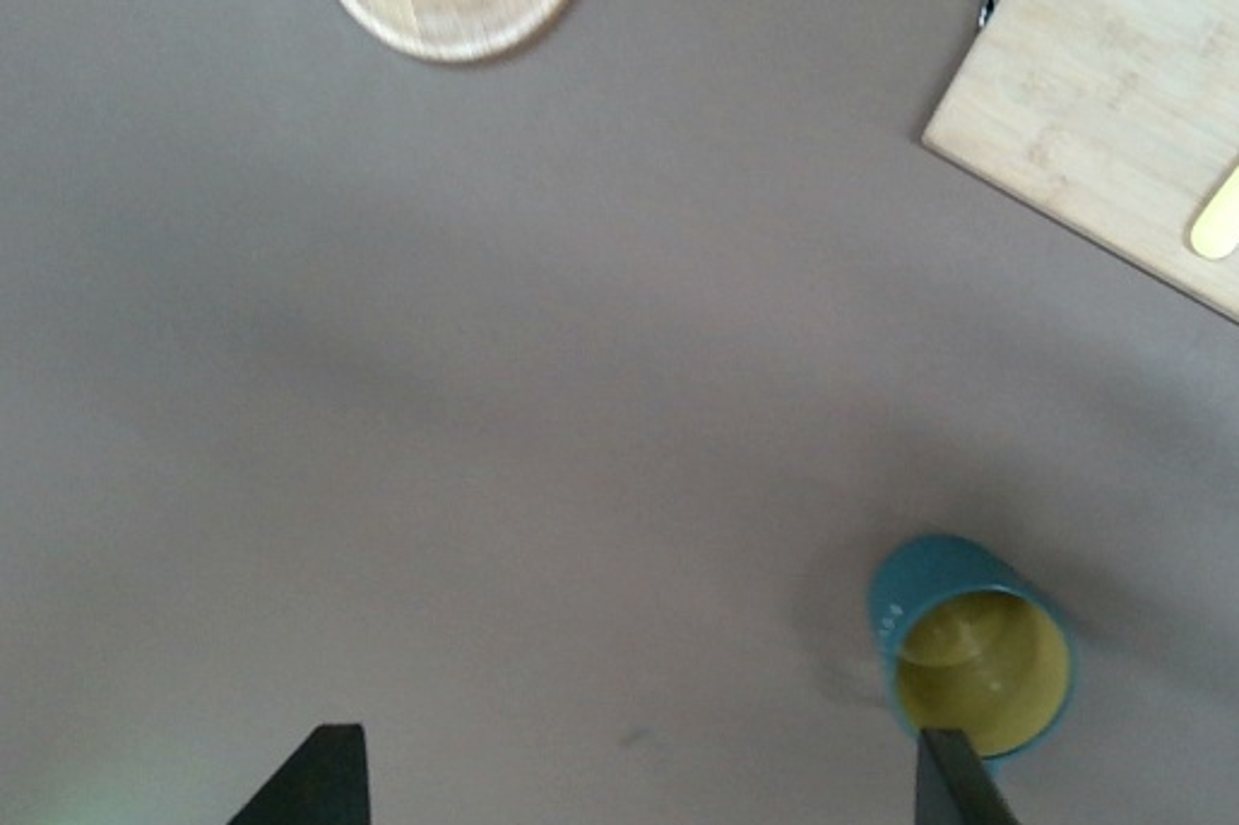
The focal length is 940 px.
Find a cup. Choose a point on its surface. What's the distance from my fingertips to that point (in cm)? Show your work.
Where the fingertips would meet: pixel (642, 781), depth: about 16.4 cm
Cup: pixel (973, 648), depth: about 49.0 cm
Forward = object depth - fingertip depth = 49.0 - 16.4 = 32.6 cm
Right of the fingertips: about 15.4 cm
Down from the fingertips: about 5.3 cm
Straight-line distance = sqrt(forward^2 + right^2 + down^2) = sqrt(32.6^2 + 15.4^2 + 5.3^2) = 36.4 cm
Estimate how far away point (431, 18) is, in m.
0.458
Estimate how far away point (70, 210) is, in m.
0.495
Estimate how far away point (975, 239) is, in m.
0.469
